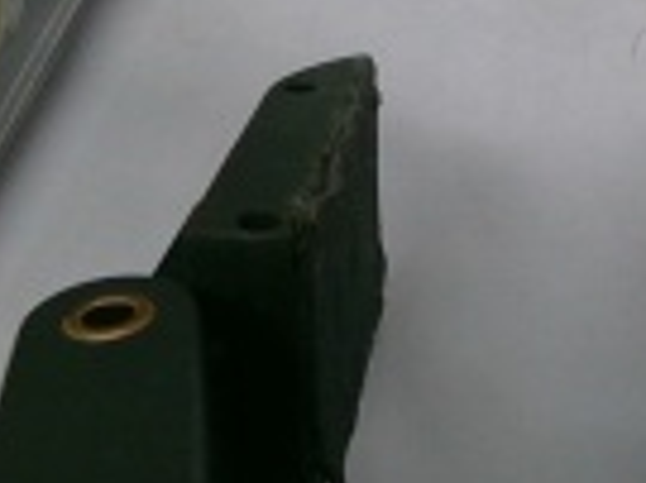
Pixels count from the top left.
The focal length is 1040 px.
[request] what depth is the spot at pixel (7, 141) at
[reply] Approx. 129mm.
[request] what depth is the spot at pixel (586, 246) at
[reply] Approx. 116mm.
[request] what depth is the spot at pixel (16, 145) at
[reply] Approx. 129mm.
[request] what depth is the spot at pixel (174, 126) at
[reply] Approx. 128mm.
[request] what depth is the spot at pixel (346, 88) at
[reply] Approx. 94mm.
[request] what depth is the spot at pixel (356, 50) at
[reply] Approx. 131mm.
